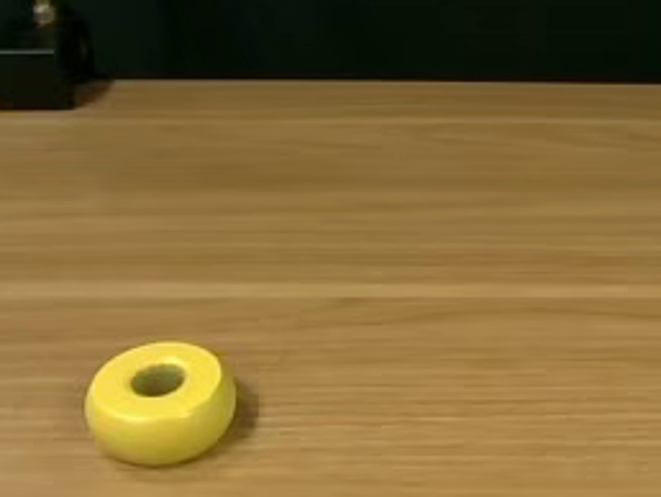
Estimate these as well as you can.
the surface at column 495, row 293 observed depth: 16.2 in
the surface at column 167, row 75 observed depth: 29.8 in
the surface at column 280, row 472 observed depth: 12.8 in
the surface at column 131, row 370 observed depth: 13.6 in
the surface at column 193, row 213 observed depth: 19.0 in
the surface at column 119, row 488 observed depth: 12.8 in
